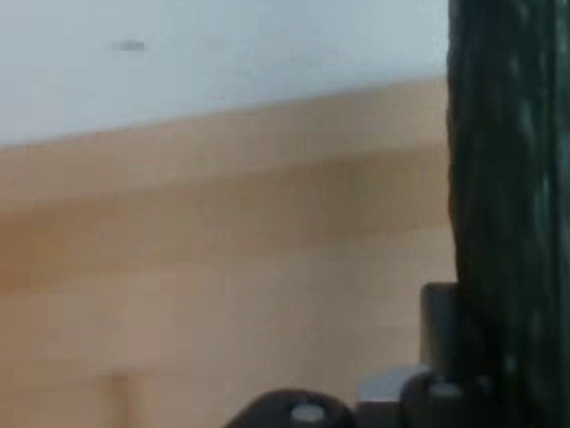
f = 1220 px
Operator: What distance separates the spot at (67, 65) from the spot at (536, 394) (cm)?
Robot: Looks like 24.3 cm.
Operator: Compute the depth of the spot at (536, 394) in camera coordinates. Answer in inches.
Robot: Maybe 5.9 in.
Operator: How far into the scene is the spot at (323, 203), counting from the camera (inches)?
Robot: I'd say 13.1 in.
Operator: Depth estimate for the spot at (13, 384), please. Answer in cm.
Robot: Close to 33.5 cm.
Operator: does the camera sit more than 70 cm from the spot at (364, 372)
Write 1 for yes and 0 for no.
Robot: 0
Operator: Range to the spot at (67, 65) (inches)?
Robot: About 14.3 in.
